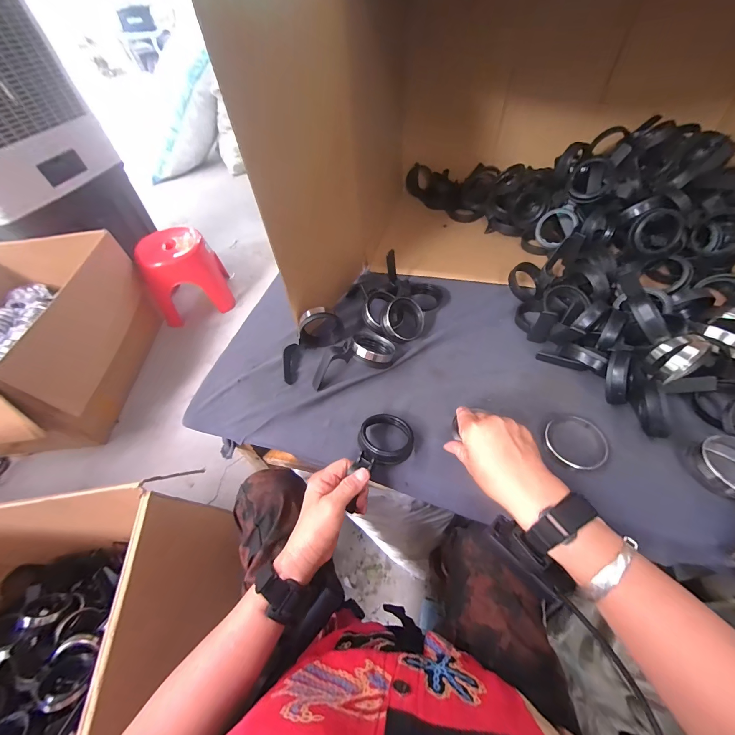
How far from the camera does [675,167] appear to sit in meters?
0.55

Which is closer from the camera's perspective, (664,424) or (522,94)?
(664,424)

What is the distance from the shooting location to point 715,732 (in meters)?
0.20

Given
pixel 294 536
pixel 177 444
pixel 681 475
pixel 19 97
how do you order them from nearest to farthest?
pixel 294 536 < pixel 681 475 < pixel 177 444 < pixel 19 97

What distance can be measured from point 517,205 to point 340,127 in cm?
40.3

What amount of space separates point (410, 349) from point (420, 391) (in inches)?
3.09

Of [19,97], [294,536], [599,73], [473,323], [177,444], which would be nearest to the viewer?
[294,536]

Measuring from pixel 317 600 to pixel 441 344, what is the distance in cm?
38.3

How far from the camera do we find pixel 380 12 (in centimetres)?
59.9

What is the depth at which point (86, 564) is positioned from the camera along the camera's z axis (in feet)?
2.21

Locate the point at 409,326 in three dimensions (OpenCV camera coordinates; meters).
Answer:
(0.072, -0.070, 0.538)

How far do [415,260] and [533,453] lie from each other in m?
0.48

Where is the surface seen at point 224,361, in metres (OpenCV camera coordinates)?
(-0.240, -0.010, 0.527)

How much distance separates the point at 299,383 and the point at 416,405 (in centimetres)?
18.4

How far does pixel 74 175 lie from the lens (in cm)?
122.1

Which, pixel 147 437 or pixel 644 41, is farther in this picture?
pixel 147 437

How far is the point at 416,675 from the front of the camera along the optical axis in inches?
10.87

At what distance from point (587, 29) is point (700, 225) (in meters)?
0.42

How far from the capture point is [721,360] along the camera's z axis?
41.5cm

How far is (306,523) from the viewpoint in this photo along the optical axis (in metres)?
0.34

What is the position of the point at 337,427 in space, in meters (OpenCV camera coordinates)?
(-0.043, 0.084, 0.446)

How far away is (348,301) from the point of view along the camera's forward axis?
0.61 metres
